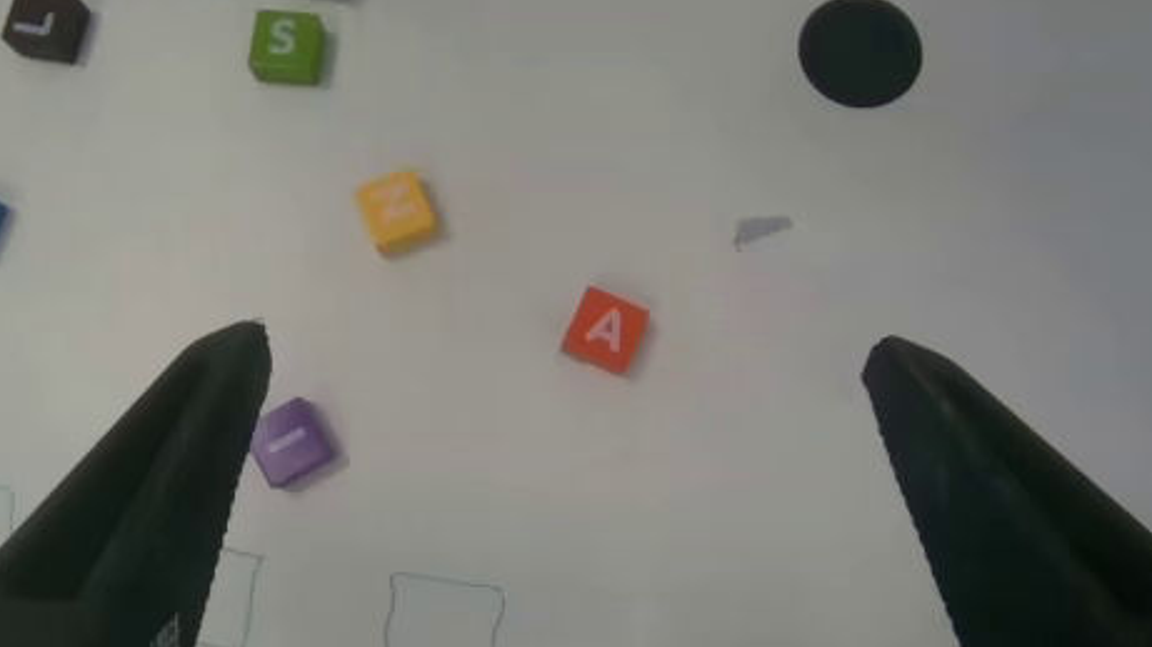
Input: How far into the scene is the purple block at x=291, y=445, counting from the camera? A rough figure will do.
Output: I'd estimate 0.35 meters.
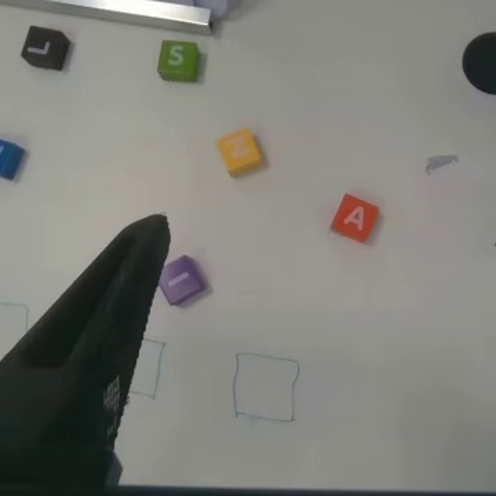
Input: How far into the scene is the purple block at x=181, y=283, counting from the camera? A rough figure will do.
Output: I'd estimate 0.35 meters.
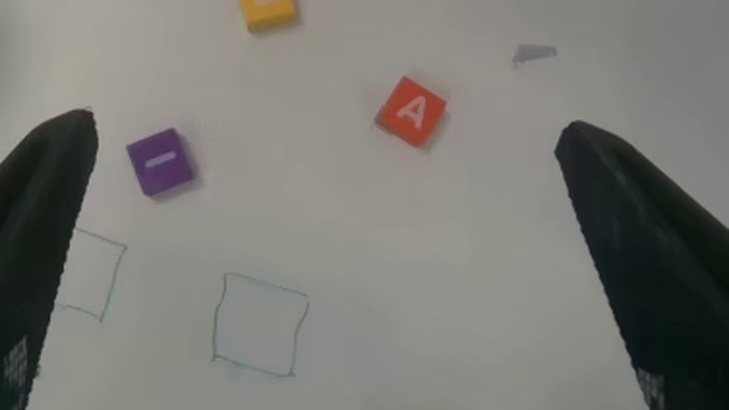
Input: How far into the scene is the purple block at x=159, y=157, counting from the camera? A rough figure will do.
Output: I'd estimate 0.35 meters.
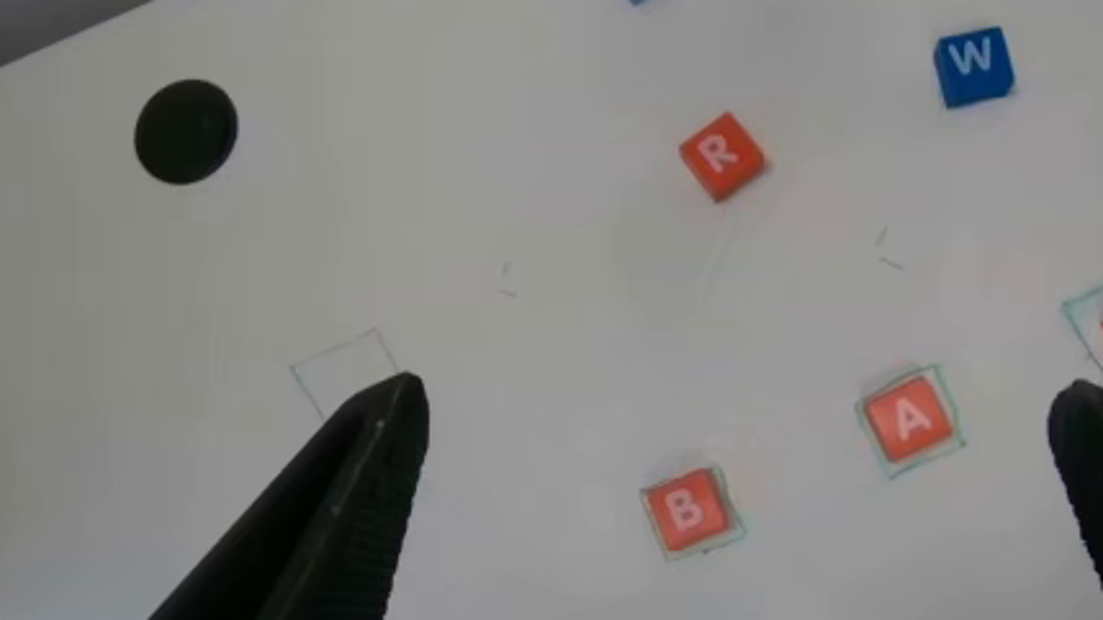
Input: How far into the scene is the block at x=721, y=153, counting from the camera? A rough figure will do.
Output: I'd estimate 0.40 meters.
